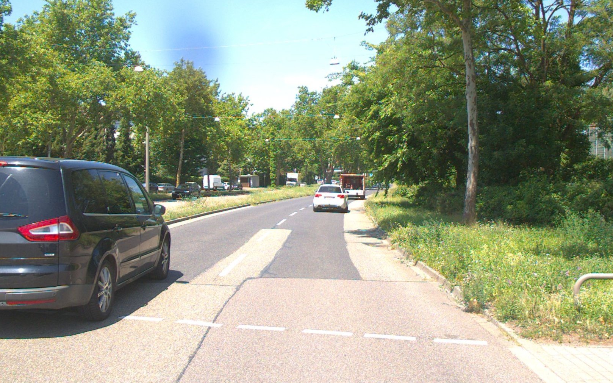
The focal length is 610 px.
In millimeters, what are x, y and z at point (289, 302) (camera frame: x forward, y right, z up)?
(7505, -213, -1299)

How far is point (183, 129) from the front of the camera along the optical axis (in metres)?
67.6

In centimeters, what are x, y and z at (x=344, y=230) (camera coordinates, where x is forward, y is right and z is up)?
(1884, 116, -113)

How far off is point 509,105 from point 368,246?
958 centimetres

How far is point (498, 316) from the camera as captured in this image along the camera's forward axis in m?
6.78

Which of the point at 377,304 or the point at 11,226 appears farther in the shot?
the point at 377,304

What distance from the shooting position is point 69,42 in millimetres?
47170

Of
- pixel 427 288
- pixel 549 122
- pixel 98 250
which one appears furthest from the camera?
pixel 549 122

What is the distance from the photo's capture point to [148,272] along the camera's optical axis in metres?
8.55

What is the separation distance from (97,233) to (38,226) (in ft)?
3.15

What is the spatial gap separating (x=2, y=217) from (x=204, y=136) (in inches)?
2458

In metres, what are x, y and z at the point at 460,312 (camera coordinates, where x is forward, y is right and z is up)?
(6.96, 1.75, -1.31)

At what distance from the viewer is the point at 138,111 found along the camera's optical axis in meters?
46.3

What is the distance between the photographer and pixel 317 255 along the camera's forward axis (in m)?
12.5

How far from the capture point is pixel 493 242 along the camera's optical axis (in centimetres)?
1155

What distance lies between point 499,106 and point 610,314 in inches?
657

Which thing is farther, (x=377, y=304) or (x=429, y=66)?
(x=429, y=66)

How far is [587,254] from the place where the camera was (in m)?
10.1

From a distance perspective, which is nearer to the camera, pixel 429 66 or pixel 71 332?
pixel 71 332

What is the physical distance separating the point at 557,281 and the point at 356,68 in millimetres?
24038

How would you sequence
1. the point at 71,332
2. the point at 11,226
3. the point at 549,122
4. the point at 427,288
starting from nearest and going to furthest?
1. the point at 11,226
2. the point at 71,332
3. the point at 427,288
4. the point at 549,122

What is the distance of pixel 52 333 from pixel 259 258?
650 cm

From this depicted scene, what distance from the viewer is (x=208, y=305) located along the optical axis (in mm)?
7226
